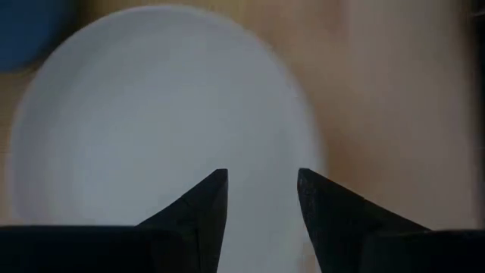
Q: How much up or down, in end-effector terms, separates the jaws' aim from the plate located at [152, 113]?
A: up 1.6 cm
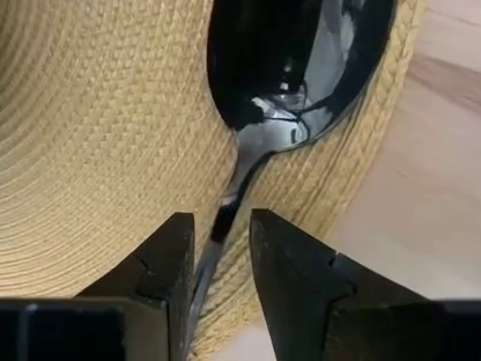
Q: How much up or down, in end-effector terms, separates the jaws' aim from the metal spoon located at [297, 38]?
A: up 5.0 cm
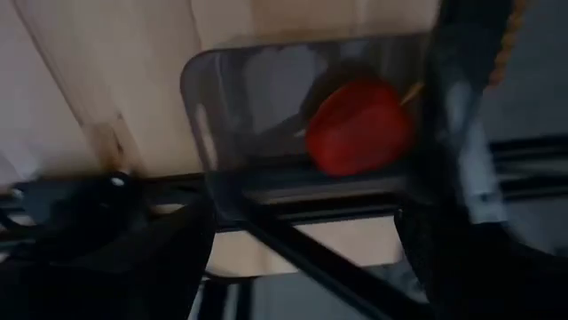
Q: How much up or down, in end-effector terms, separates the jaws' aim from the red apple located at [360, 124]?
A: up 0.8 cm
